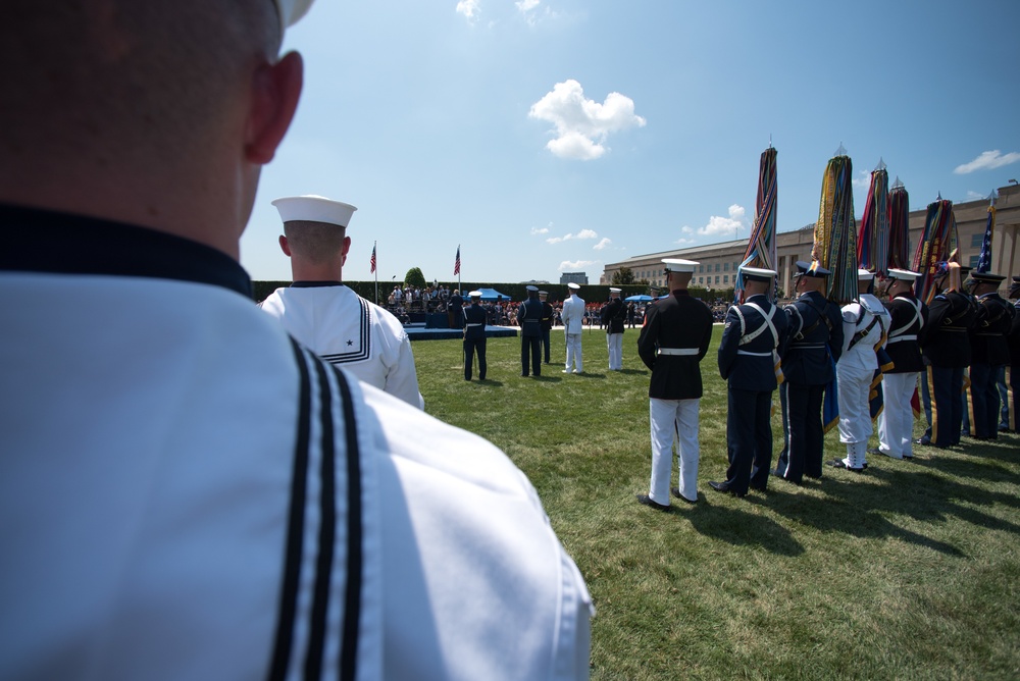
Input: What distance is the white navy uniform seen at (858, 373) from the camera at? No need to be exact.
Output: 464 cm.
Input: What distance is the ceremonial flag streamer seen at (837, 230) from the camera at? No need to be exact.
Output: 490 cm.
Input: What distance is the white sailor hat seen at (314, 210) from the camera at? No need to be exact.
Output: 242 cm.
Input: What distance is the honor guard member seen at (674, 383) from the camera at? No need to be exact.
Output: 379 cm.
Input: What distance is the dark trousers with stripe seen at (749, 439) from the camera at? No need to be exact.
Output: 392 cm.
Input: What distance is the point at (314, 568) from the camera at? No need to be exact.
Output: 94 cm.
